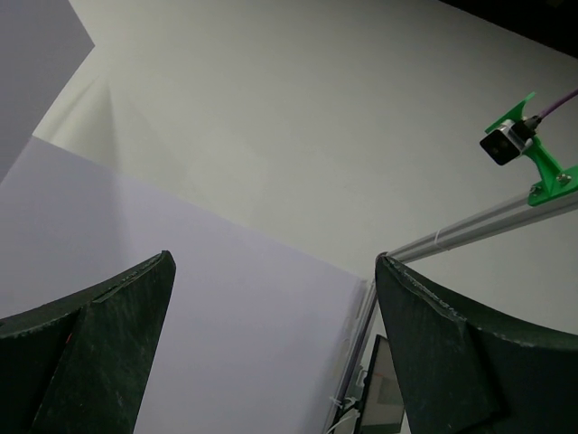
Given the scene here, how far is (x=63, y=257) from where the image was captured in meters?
0.896

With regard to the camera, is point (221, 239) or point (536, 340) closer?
point (536, 340)

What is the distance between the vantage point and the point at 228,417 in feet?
2.808

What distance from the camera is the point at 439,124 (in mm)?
1253

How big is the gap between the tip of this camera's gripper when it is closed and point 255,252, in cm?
85.3

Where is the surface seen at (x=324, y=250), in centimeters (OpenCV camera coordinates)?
(11.0, 9.1, 105.8)

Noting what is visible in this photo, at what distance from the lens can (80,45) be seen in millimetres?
978

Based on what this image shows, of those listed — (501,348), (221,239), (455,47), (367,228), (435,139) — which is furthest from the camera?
(455,47)

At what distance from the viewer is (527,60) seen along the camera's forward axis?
1.414m

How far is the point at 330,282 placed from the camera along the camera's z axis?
3.317ft

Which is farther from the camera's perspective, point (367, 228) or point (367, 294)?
point (367, 228)

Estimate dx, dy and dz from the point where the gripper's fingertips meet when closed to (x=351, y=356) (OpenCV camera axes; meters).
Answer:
(0.165, 0.324, 0.728)

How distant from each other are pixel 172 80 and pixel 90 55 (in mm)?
266

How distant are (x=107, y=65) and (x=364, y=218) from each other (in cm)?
94.8

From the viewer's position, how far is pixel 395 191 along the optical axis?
1.151 metres

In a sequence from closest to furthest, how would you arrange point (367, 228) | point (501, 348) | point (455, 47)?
point (501, 348)
point (367, 228)
point (455, 47)

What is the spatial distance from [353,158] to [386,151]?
124mm

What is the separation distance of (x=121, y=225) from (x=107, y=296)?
0.936m

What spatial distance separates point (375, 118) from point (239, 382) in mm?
925

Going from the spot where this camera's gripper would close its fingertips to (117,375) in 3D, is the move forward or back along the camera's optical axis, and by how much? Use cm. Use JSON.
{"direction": "back", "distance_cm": 4.8}

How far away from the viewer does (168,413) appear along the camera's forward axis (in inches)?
32.88

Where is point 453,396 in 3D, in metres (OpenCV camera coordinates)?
(0.038, 0.040, 0.079)

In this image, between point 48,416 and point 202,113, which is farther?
point 202,113

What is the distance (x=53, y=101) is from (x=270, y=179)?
0.689 meters

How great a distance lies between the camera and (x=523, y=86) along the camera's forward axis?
1.372 m

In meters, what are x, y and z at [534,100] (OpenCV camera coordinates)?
(0.960, -0.461, 1.361)

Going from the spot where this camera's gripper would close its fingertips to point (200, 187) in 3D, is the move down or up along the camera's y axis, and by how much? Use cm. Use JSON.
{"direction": "up", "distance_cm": 11.2}
